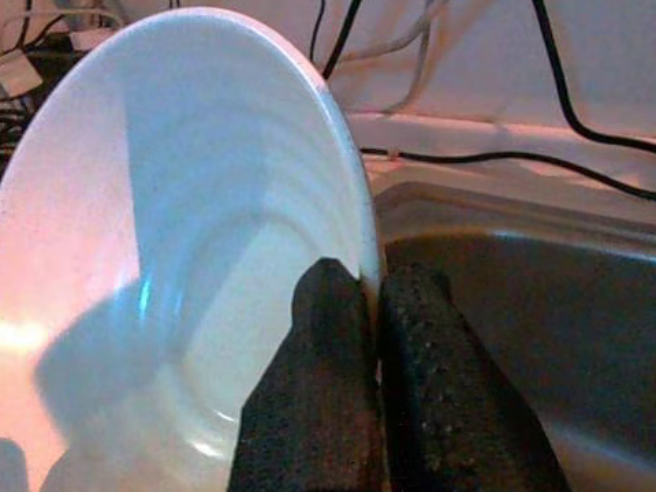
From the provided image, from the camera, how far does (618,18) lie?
0.364m

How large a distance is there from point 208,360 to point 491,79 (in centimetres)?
35.8

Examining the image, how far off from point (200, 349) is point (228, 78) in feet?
0.298

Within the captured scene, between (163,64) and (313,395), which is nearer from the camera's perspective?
(313,395)

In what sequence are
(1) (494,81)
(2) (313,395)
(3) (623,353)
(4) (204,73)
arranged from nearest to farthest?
(2) (313,395) < (4) (204,73) < (3) (623,353) < (1) (494,81)

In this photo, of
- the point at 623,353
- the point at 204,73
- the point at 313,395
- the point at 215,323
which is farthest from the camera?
the point at 623,353

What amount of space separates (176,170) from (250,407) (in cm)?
12.8

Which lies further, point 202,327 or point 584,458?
point 584,458

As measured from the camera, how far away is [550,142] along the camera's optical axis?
43.0 centimetres

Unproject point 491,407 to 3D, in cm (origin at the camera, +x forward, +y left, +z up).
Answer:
(6.1, -1.8, -1.8)

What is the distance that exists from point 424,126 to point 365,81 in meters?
0.074

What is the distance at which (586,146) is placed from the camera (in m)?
0.411

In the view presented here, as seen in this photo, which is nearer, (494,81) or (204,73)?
(204,73)

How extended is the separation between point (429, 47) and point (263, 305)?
362 mm

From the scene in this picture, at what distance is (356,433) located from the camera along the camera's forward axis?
0.196ft

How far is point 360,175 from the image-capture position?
9.8 centimetres

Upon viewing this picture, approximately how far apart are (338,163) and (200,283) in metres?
0.102

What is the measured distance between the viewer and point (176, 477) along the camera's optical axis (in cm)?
17.3

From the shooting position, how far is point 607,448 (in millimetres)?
393

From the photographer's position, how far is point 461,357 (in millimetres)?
68

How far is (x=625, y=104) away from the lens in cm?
38.6

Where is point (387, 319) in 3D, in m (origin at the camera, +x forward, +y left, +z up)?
(0.083, -0.009, -0.011)

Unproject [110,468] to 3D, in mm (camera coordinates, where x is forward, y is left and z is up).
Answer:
(176, 71, -72)
